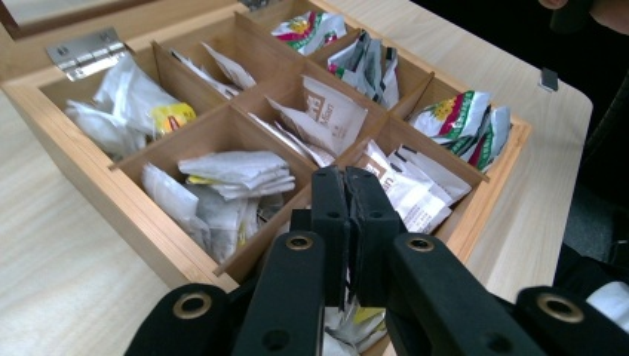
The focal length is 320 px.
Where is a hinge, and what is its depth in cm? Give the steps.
Pixel: (83, 55)
Edges: (83, 37), (94, 72)
Apparent size = sqrt((94 - 83)**2 + (72 - 37)**2) = 37 px
Real size ~ 2.1 cm
Distance from the camera = focal length * real size / apparent size = 320 * 2.1 / 37 = 18.2 cm
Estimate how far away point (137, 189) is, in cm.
14.1
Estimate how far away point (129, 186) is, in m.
0.141
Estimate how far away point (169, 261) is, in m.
0.128
